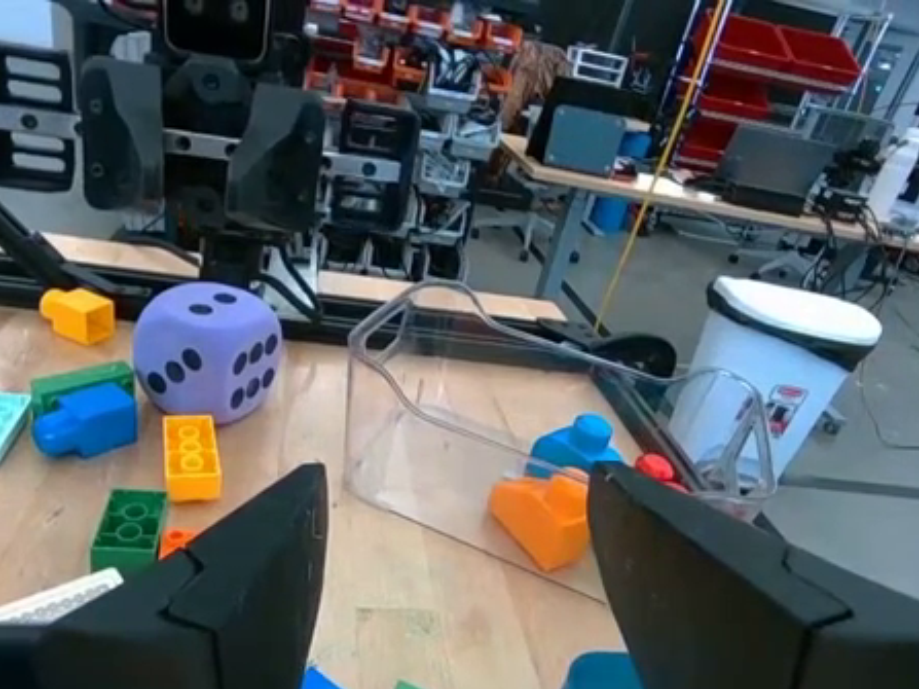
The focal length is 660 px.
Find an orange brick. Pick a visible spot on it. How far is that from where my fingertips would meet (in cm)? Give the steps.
Where the fingertips would meet: at (456, 486), depth ≈ 10.9 cm
Orange brick: at (194, 474), depth ≈ 40.1 cm
Ahead = object depth − fingertip depth = 40.1 − 10.9 = 29.2 cm
Right of the fingertips ≈ -13.1 cm
Down from the fingertips ≈ 4.3 cm
Straight-line distance = √(ahead² + right² + down²) = √(29.2² + (-13.1)² + 4.3²) = 32.3 cm
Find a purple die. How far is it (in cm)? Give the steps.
Pixel: (208, 346)
Opposite edges: (135, 337), (278, 365)
Apparent span = √((278 − 135)² + (365 − 337)²) = 146 px
Real span ≈ 10.2 cm
Depth = focal length × real span / apparent span = 660 × 10.2 / 146 = 46.1 cm
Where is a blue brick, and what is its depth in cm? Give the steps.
Pixel: (89, 424)
Opposite edges: (75, 391), (96, 456)
Apparent span = √((96 − 75)² + (456 − 391)²) = 68 px
Real span ≈ 4.4 cm
Depth = focal length × real span / apparent span = 660 × 4.4 / 68 = 42.7 cm
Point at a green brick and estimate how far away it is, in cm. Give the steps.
Pixel: (126, 546)
Opposite edges: (99, 524), (159, 539)
Apparent span = √((159 − 99)² + (539 − 524)²) = 62 px
Real span ≈ 3.3 cm
Depth = focal length × real span / apparent span = 660 × 3.3 / 62 = 35.1 cm
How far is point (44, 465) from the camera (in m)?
0.413
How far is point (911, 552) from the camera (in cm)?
202.3
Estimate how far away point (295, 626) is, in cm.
8.3
